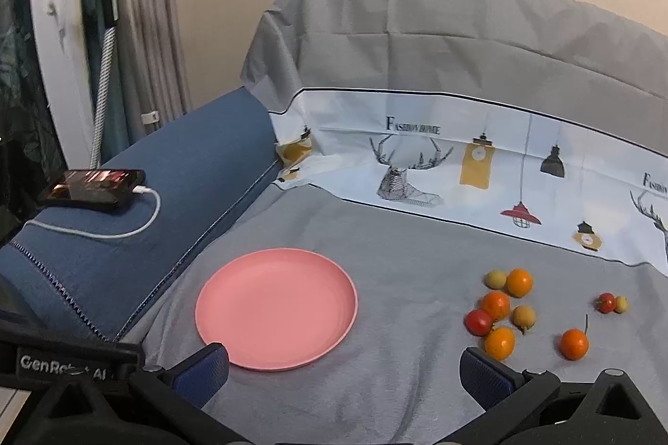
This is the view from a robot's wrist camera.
(1) how wide would u say the pink plate is
Round it.
Solution: 19 cm.
(2) What's the depth to the blue armrest? Round it.
Solution: 50 cm.
(3) Camera-to-phone @ column 96, row 189 range? Round it.
Solution: 35 cm.
